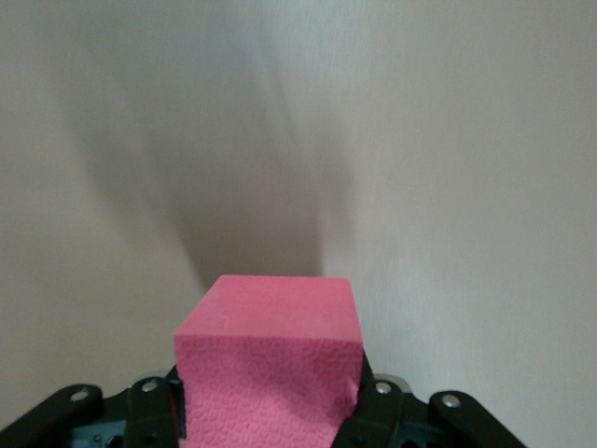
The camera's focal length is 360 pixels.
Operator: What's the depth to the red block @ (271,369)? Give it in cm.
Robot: About 11.3 cm.
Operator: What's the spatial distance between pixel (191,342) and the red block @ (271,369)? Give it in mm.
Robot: About 27 mm.
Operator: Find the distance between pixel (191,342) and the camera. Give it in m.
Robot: About 0.113 m.
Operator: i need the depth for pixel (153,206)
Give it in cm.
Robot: About 20.3 cm.
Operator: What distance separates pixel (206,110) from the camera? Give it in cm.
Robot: About 19.1 cm.
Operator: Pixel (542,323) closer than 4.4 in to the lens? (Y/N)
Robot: N.
